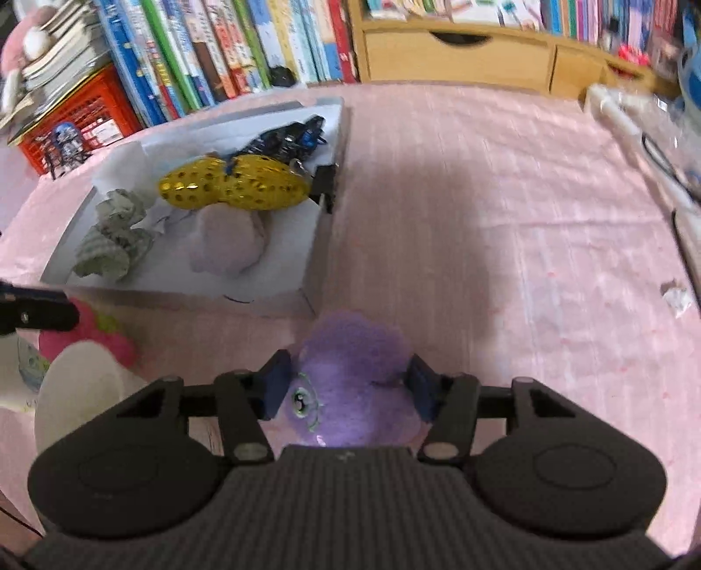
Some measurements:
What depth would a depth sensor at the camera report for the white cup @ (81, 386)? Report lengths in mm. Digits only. 106
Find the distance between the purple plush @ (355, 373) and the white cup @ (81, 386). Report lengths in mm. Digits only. 126
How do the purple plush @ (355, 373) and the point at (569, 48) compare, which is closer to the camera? purple plush @ (355, 373)
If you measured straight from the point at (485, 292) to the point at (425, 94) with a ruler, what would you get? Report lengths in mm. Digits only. 264
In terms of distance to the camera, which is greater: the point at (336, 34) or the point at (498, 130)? point at (336, 34)
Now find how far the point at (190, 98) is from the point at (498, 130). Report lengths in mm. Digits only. 443
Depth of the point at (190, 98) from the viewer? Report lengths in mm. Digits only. 414
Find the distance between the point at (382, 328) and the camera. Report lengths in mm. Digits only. 132
